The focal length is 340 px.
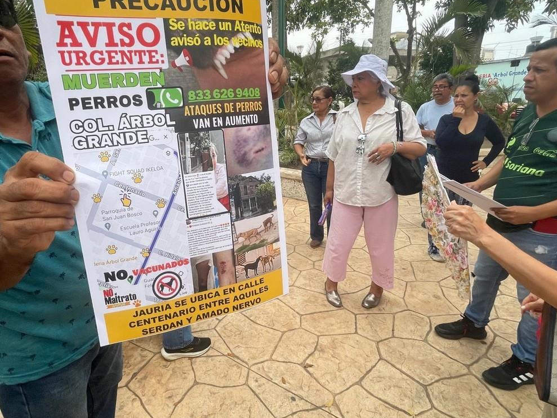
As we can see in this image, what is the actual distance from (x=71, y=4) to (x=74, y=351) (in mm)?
1039

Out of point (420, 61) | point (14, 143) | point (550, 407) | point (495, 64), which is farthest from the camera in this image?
point (495, 64)

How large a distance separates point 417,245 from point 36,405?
403 cm

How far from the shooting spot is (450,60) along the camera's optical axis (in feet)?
44.2

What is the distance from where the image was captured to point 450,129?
3.32 meters

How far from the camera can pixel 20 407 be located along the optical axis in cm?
106

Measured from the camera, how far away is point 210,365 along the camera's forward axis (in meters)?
2.40

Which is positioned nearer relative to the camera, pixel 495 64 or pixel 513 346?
pixel 513 346

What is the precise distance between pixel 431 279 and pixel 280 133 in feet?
15.3

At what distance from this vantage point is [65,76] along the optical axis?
774 millimetres

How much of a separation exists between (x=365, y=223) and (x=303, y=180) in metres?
1.43

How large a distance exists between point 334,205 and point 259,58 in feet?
6.72

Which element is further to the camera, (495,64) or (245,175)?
(495,64)

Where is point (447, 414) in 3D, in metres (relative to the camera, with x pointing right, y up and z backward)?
(1.01, -1.23, -2.06)

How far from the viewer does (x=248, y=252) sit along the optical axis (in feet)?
3.49

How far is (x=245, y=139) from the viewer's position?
1001 millimetres

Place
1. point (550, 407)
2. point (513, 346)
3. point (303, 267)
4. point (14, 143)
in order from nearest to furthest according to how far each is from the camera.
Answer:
point (14, 143)
point (550, 407)
point (513, 346)
point (303, 267)

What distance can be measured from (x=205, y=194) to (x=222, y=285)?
29 centimetres

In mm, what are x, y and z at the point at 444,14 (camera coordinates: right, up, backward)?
(3799, 4480, -7807)

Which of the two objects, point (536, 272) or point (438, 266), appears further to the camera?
point (438, 266)

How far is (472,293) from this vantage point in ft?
8.26

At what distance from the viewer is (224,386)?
7.31ft

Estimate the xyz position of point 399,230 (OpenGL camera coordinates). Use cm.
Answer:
(166, -29, -470)
